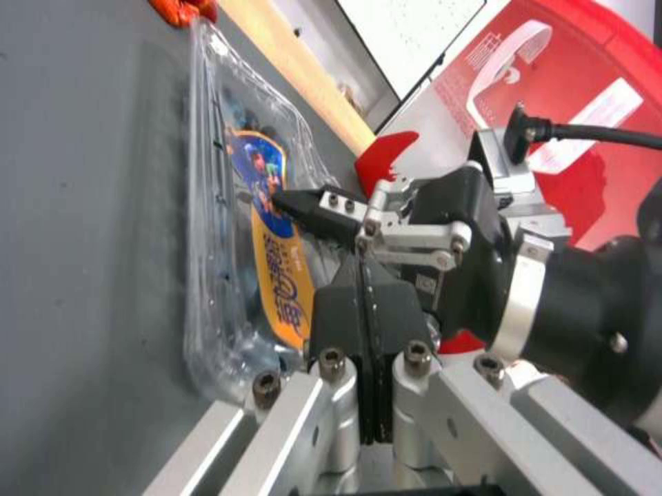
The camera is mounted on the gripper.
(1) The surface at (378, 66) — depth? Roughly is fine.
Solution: About 111 inches from the camera.
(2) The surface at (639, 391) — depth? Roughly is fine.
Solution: About 5 inches from the camera.
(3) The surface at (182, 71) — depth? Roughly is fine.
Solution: About 10 inches from the camera.
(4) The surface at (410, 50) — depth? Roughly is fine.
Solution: About 109 inches from the camera.
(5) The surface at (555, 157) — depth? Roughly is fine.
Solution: About 11 inches from the camera.
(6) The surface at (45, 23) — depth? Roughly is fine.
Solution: About 6 inches from the camera.
